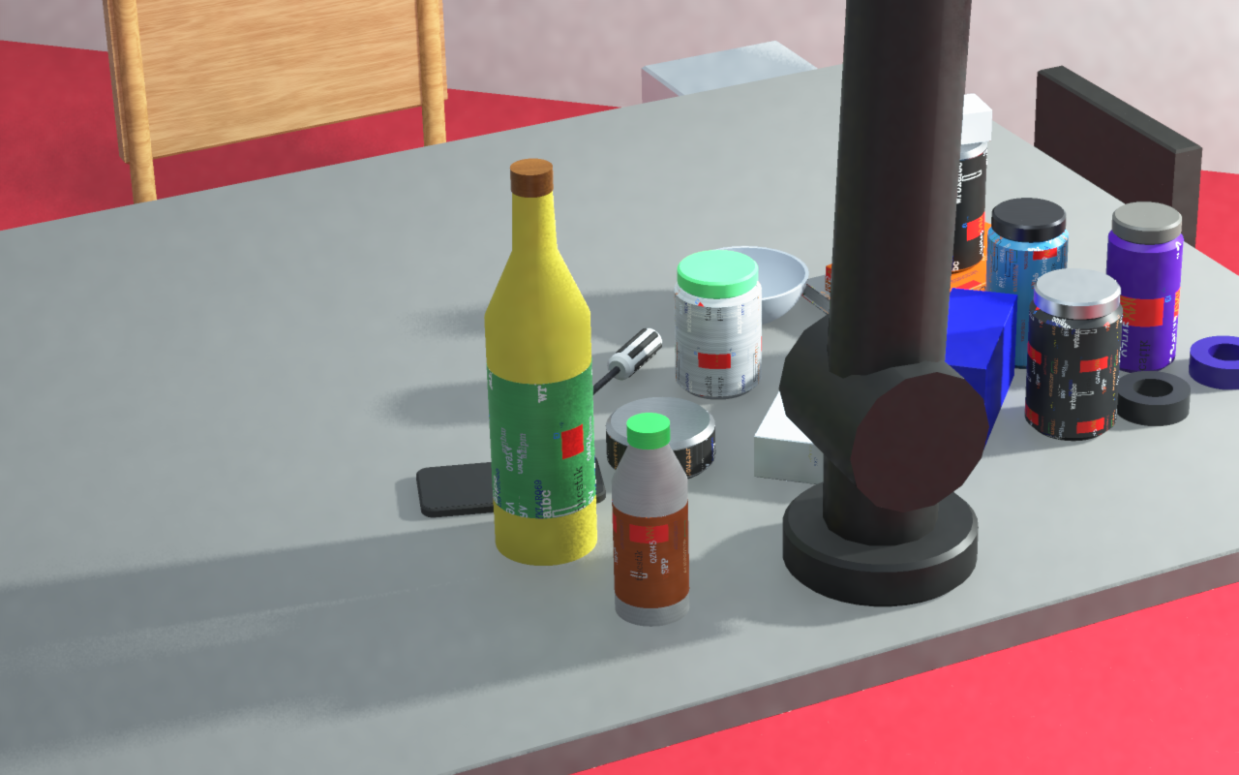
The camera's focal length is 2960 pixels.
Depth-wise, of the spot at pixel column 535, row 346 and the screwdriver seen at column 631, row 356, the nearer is the spot at pixel column 535, row 346.
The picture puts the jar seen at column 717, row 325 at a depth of 7.7 feet.
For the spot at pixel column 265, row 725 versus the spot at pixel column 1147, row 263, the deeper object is the spot at pixel column 1147, row 263.
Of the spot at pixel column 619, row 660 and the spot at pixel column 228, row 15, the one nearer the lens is the spot at pixel column 619, row 660.
